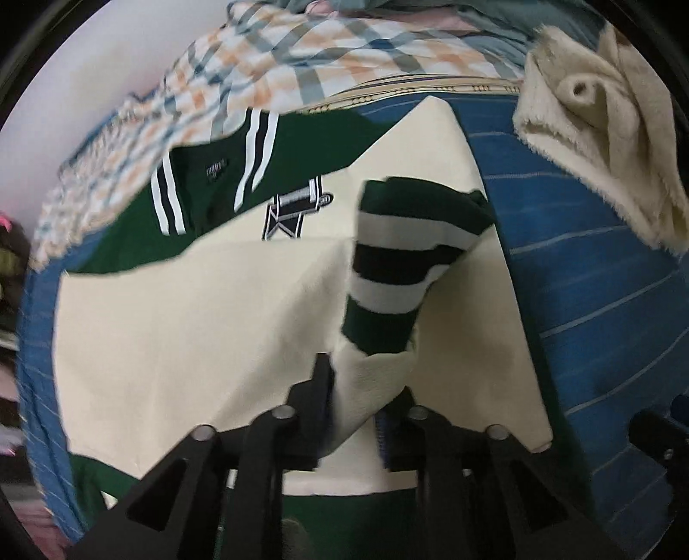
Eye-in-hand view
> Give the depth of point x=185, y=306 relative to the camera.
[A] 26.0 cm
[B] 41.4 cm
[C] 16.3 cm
[C] 16.3 cm
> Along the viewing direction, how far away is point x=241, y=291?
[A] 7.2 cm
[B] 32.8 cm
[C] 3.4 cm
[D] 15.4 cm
[D] 15.4 cm
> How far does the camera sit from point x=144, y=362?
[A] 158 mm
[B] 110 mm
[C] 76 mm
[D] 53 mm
[A] 158 mm
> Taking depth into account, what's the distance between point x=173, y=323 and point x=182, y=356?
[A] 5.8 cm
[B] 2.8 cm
[B] 2.8 cm
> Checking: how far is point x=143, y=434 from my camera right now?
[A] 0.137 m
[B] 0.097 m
[A] 0.137 m
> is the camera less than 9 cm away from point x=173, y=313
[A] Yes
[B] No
[B] No
